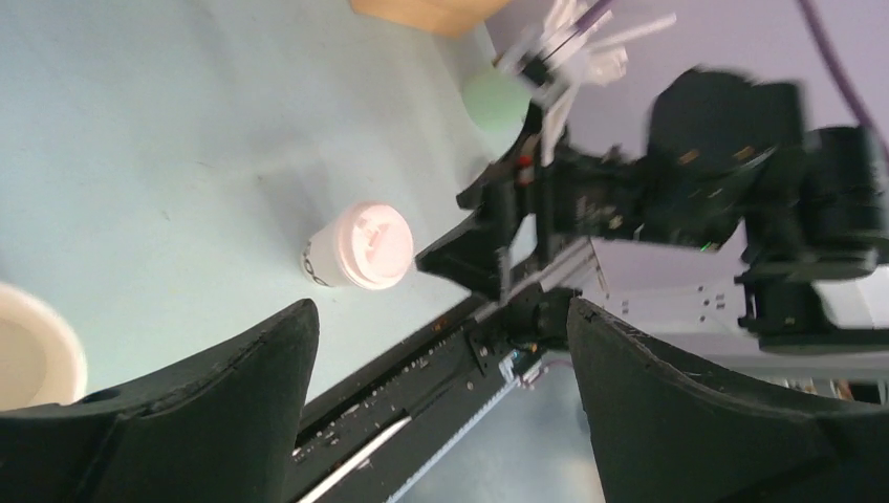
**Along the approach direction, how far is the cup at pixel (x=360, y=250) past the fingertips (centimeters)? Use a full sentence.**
The approach-axis offset between the TCP and the cup at pixel (x=360, y=250) is 19.4 cm.

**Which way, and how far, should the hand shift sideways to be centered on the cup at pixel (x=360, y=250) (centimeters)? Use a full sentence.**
Centering the tool tip on the cup at pixel (x=360, y=250) calls for a sideways translation of 8.1 cm to the left.

